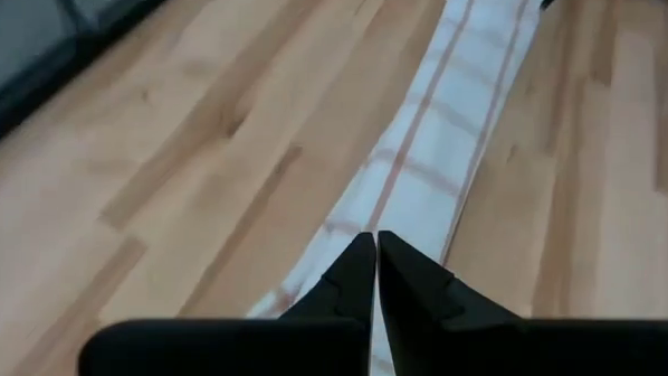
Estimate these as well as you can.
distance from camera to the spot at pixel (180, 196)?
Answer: 27.4 centimetres
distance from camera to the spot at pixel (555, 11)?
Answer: 42.7 centimetres
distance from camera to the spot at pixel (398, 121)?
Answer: 28.8 centimetres
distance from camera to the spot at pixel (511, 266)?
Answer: 27.1 centimetres
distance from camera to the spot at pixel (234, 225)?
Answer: 26.7 centimetres
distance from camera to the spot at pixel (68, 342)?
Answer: 22.3 centimetres
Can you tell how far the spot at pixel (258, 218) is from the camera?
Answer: 27.1 centimetres
